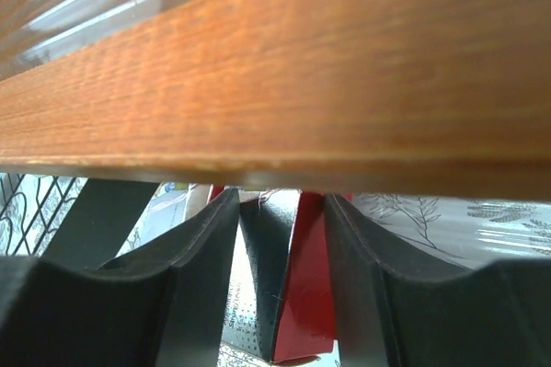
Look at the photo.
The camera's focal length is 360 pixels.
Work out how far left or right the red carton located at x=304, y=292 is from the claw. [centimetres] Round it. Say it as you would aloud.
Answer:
right one centimetre
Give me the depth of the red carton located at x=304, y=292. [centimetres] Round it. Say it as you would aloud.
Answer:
thirteen centimetres
